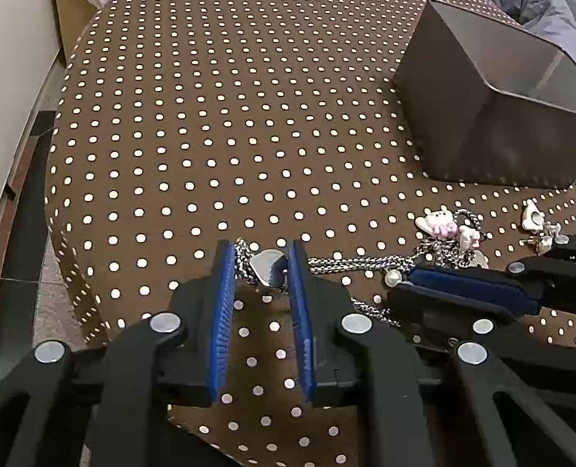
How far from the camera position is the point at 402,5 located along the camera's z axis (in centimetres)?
32.3

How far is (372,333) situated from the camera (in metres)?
0.080

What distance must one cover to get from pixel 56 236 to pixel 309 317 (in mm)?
132

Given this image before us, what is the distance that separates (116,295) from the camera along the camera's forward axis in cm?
13.5

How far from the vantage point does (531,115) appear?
0.524 ft

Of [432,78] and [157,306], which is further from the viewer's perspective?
[432,78]

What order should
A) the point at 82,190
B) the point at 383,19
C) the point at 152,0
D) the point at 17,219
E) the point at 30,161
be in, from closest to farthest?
the point at 82,190 → the point at 152,0 → the point at 383,19 → the point at 17,219 → the point at 30,161

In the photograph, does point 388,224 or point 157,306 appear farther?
point 388,224

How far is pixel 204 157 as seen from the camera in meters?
0.175

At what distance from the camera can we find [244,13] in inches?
9.88

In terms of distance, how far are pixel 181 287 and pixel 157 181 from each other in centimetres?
8.4

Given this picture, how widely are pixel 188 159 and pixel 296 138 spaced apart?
5.8cm

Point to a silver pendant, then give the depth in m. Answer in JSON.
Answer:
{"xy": [265, 266], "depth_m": 0.126}

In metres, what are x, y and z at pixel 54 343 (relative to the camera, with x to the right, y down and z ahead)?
(-0.048, 0.026, 0.068)

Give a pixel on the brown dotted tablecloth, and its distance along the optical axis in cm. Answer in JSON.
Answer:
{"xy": [247, 98], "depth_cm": 20.3}

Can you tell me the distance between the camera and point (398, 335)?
0.260 ft

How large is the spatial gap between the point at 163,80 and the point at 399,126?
144 mm

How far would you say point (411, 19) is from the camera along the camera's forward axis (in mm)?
307

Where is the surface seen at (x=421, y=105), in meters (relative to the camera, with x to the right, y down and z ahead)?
(0.080, -0.073, 0.207)
